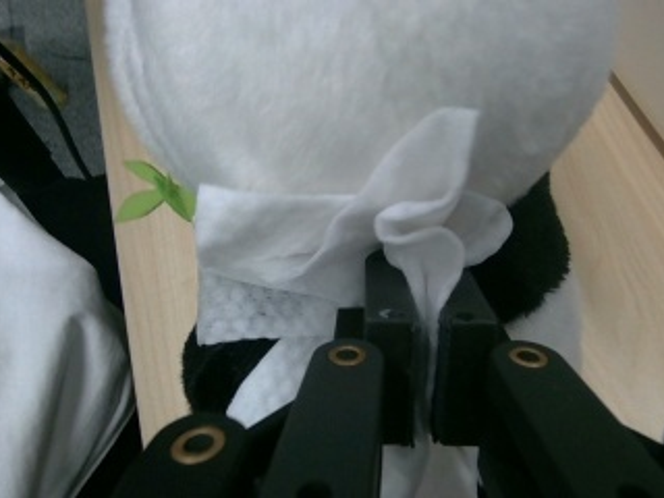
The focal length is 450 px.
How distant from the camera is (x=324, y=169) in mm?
95

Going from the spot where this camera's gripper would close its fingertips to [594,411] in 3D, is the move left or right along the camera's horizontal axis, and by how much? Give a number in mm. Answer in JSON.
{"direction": "right", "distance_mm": 17}

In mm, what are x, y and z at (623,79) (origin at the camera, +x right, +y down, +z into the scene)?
(172, -100, 253)

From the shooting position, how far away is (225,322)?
11.8cm

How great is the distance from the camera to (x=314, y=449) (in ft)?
0.173

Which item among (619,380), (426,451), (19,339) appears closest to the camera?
(426,451)

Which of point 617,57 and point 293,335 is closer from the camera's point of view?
point 293,335

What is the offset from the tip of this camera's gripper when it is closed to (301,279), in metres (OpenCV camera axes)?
(-0.024, -0.001, -0.003)

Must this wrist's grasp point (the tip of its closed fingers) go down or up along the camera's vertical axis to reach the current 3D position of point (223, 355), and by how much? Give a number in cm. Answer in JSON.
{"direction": "down", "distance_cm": 1.8}

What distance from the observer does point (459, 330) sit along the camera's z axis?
0.242ft

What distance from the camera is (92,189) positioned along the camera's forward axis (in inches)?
15.84

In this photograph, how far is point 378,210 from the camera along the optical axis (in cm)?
9.4

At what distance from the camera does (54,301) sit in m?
0.308

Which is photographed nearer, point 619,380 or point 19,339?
point 619,380

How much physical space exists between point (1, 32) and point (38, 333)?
4.590 ft

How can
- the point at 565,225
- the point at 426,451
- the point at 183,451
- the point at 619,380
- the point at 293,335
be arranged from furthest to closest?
the point at 565,225 → the point at 619,380 → the point at 293,335 → the point at 426,451 → the point at 183,451

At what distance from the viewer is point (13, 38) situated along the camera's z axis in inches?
50.87

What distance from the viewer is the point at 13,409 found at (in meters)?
0.278

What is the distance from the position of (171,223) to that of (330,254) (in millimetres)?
189

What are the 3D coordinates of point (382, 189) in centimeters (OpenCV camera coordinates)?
(1.1, -1.2, 9.2)

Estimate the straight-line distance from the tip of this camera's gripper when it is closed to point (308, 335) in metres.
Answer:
0.026

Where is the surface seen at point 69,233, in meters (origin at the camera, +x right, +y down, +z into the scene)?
(-0.209, -0.012, 0.373)

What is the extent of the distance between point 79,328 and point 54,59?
1239mm

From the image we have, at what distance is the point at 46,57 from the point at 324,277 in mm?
1472

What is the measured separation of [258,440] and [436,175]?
2.29 inches

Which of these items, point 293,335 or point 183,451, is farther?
point 293,335
